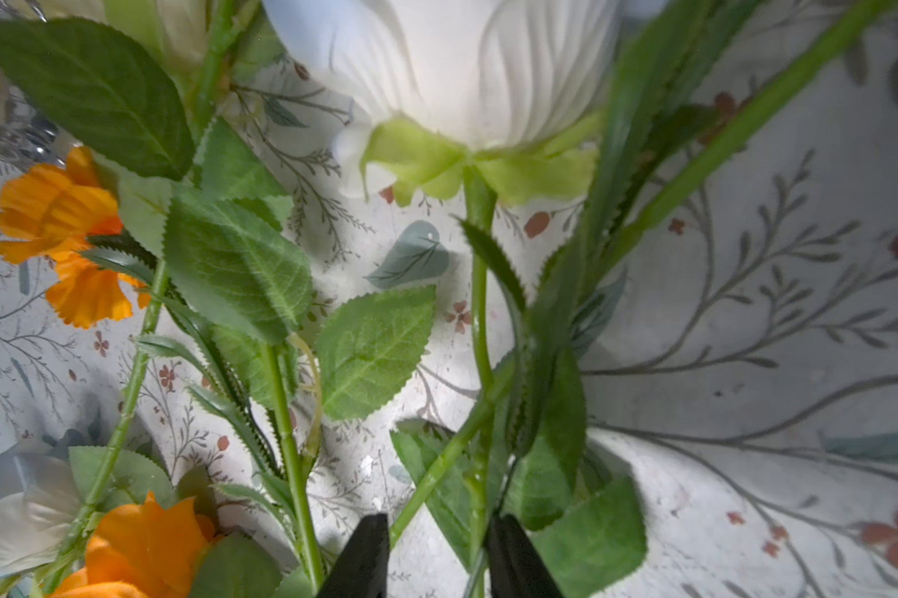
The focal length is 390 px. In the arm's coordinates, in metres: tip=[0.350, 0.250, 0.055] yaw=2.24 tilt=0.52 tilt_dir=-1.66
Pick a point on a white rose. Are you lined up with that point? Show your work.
White rose: at (445, 56)
Where the gripper would land: (494, 479)
Gap right in the image ~ 0.000 m
Gap up in the image ~ 0.097 m
Image right, in the arm's axes = (cos(yaw), sin(yaw)) = (cos(2.24), sin(2.24)) = (-0.620, 0.784)
Image up, in the arm's axes = (-sin(yaw), cos(yaw)) = (-0.784, -0.620)
Move = gap right * image right + gap up * image up = 0.000 * (-0.620, 0.784) + 0.097 * (-0.784, -0.620) = (-0.076, -0.060) m
Target = tip + move = (0.350, 0.250) + (-0.076, -0.060) = (0.274, 0.190) m
Length of the move = sqrt((-0.076)**2 + (-0.060)**2) = 0.097 m
Lined up (within 0.02 m)? 0.097 >= 0.02, so no
